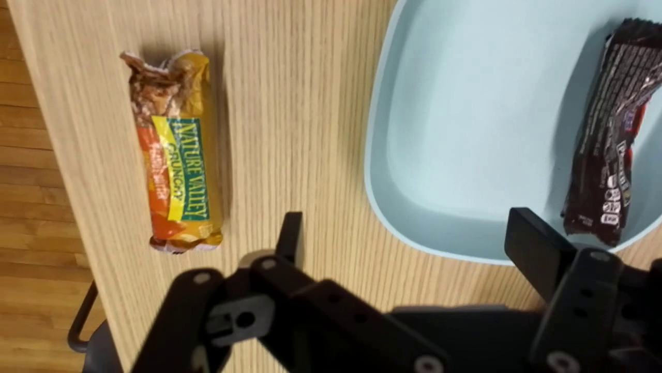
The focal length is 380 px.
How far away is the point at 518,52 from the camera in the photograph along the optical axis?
0.207m

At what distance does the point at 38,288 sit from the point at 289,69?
1.460 m

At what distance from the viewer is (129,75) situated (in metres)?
0.215

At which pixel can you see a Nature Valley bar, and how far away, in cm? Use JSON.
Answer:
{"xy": [176, 166], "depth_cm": 21.2}

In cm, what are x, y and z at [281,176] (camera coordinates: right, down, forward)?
(-3.5, -0.4, 24.5)

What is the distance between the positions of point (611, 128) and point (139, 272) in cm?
31.6

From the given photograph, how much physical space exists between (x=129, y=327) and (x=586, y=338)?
33.3 cm

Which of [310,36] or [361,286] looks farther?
[361,286]

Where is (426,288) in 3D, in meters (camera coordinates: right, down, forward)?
(0.070, 0.081, 0.288)

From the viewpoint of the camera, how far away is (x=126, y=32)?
0.205 m

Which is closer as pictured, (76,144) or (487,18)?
(487,18)

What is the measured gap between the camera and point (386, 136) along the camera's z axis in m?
0.227

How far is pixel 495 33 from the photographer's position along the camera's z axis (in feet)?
0.664

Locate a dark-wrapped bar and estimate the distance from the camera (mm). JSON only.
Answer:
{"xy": [605, 145], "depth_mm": 199}

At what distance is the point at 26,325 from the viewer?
132.1cm

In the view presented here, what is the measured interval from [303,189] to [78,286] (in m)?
1.332

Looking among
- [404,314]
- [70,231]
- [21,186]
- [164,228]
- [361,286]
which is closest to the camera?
[404,314]

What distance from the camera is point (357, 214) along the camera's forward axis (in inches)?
10.16

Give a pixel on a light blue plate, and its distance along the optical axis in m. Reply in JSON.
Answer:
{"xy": [465, 130], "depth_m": 0.228}

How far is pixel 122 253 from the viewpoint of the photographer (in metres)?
0.275
